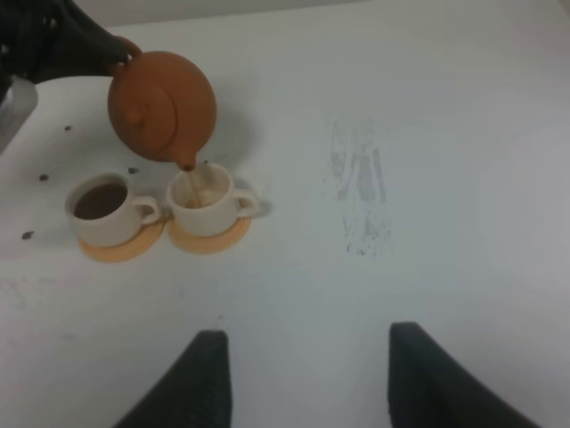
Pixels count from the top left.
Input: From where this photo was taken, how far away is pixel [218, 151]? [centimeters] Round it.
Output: It's roughly 38 centimeters from the lens.
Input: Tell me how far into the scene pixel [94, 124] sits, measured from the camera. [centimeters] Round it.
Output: 41 centimeters from the camera.
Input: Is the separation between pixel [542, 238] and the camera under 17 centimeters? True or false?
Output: False.
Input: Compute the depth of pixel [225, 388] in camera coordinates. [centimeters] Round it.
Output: Somewhere near 11 centimeters.
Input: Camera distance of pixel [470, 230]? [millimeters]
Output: Looks like 305 millimeters.
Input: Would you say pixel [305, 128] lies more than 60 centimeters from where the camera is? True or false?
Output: False.
